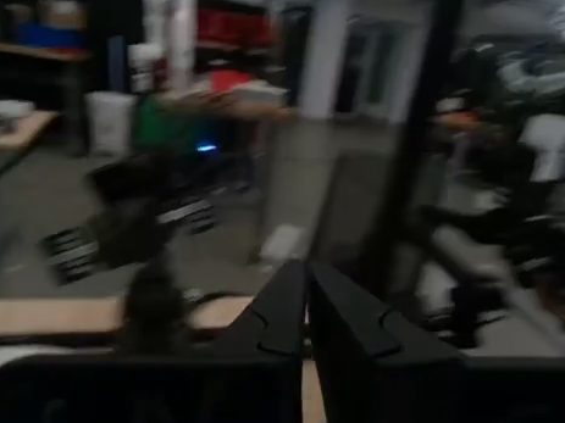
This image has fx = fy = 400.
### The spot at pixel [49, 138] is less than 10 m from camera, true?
yes

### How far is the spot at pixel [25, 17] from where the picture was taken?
~4.02 m

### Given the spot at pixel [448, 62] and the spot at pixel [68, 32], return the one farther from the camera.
the spot at pixel [68, 32]

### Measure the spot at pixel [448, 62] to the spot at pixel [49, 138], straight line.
~5.04 m

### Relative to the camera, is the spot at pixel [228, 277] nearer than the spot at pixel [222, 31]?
yes

